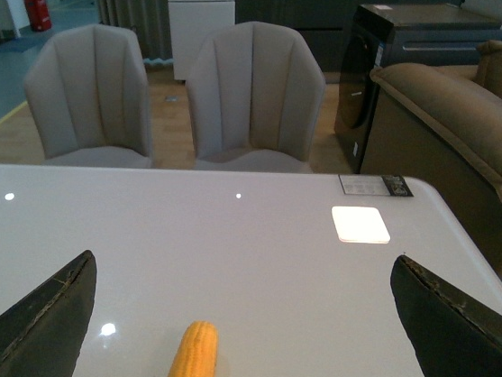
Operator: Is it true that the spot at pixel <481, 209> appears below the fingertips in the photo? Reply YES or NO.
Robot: NO
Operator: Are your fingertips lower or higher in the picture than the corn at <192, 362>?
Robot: higher
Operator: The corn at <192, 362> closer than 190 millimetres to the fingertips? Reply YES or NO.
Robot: NO
